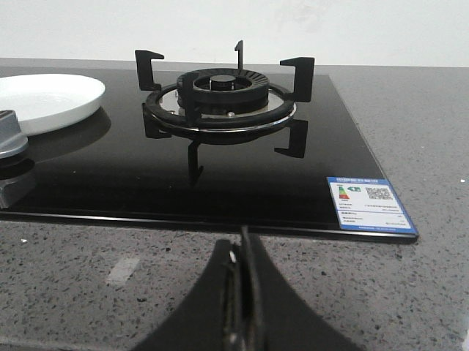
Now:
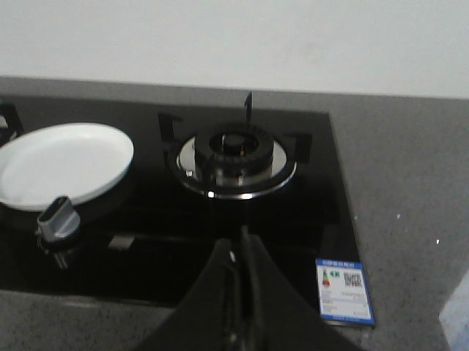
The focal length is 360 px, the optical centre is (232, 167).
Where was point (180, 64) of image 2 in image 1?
[166, 40]
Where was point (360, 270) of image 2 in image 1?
[387, 186]
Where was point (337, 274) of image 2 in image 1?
[357, 189]
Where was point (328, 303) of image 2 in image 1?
[350, 214]
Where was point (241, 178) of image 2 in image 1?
[232, 114]
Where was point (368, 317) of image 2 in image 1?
[407, 227]
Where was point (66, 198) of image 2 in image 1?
[10, 111]
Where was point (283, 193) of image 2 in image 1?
[283, 130]
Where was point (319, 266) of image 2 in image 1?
[332, 183]
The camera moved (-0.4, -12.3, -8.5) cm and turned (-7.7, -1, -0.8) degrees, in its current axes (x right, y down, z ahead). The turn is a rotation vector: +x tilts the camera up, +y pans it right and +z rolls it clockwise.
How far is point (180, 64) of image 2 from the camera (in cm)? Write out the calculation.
In image 1: (166, 40)
Lens distortion: small
Corrected for the turn = (166, 40) rotated by (7.7, 1, 0.8) degrees = (171, -18)
Parallax in y = -18 - 64 = -82 px
Pixels from centre = -18 - 167 = -185 px
Depth = (focal length * move down - pixels from centre * move ahead) / parallax = (360 * (-12.3) - (-185) * (-8.5)) / (-82) = (-4428 - 1572.5) / (-82) = -6000.5 / (-82) = 73.2 cm
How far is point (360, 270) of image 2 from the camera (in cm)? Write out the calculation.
In image 1: (387, 186)
Lens distortion: small
Corrected for the turn = (387, 186) rotated by (7.7, 1, 0.8) degrees = (395, 140)
Parallax in y = 140 - 270 = -130 px
Pixels from centre = 140 - 167 = -27 px
Depth = (focal length * move down - pixels from centre * move ahead) / parallax = (360 * (-12.3) - (-27) * (-8.5)) / (-130) = (-4428 - 229.5) / (-130) = -4657.5 / (-130) = 35.8 cm
